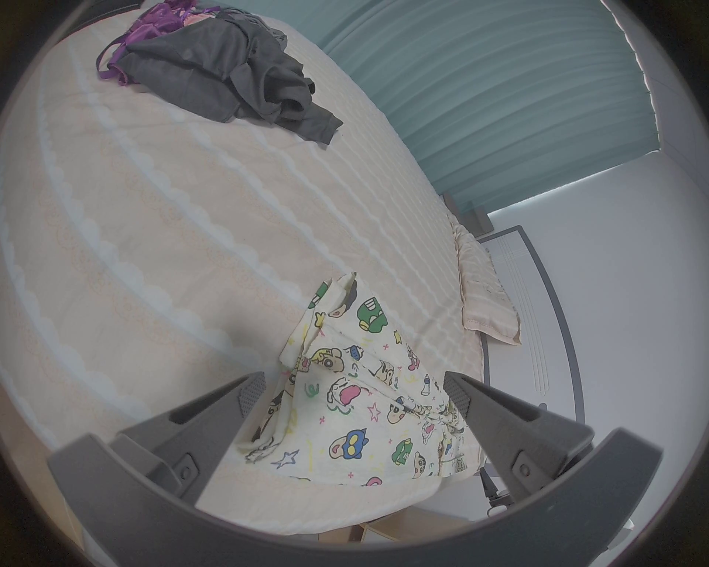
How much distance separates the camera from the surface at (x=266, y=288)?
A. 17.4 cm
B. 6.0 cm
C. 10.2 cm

A

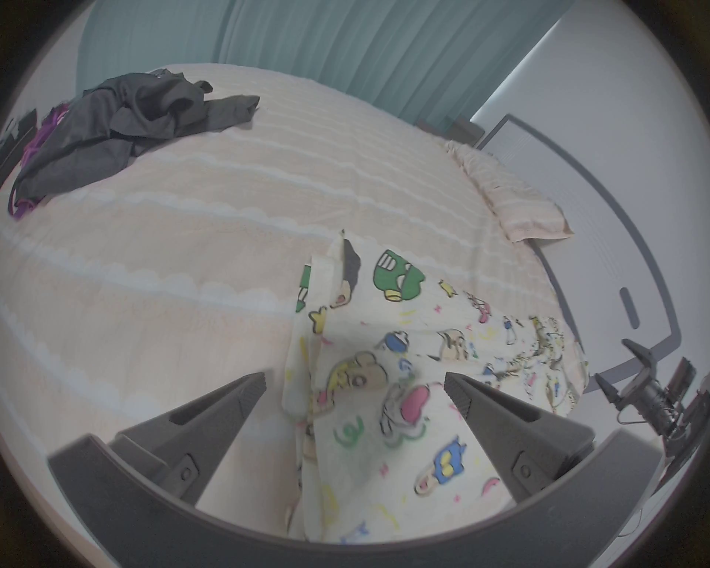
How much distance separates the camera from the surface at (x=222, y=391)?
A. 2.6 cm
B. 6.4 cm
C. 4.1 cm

B

